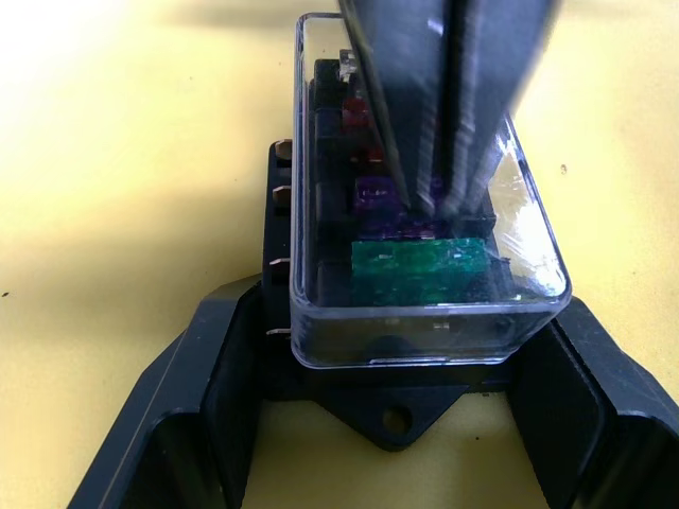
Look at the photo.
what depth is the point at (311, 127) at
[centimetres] around 8.9 cm
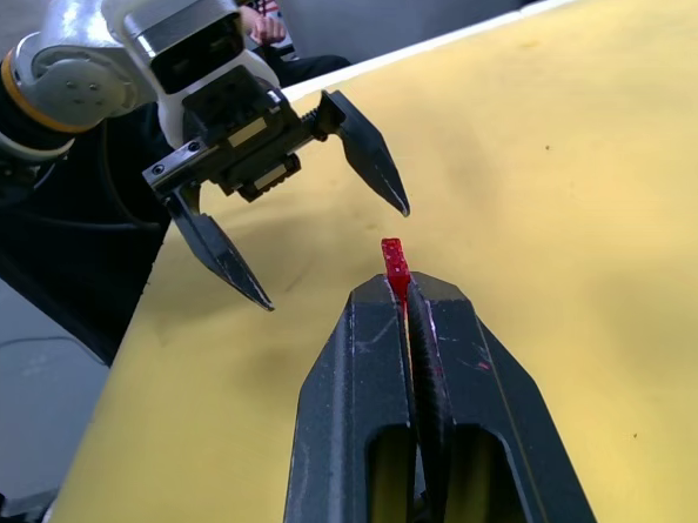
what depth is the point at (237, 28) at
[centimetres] around 18.5 cm
